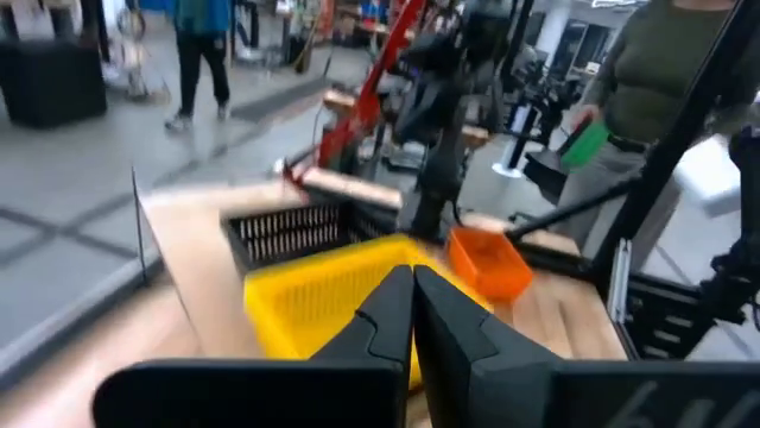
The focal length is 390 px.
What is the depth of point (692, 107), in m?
0.609
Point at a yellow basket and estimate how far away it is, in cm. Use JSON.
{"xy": [306, 293], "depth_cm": 30.3}
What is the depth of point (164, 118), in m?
3.403
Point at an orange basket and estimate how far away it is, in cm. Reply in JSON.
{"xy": [487, 262], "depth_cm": 76.5}
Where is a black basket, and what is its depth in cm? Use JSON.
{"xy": [278, 237], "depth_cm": 40.6}
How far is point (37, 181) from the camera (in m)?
2.198
